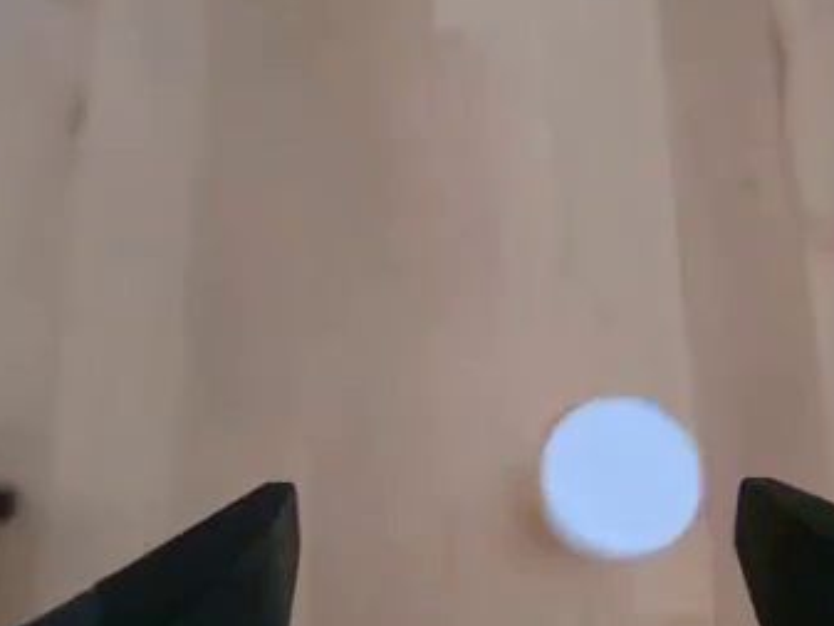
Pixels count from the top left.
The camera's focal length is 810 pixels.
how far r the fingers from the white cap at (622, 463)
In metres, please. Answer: Looks like 0.121 m.
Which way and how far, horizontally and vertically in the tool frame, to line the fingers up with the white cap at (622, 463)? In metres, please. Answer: It's 0.036 m right and 0.045 m down.
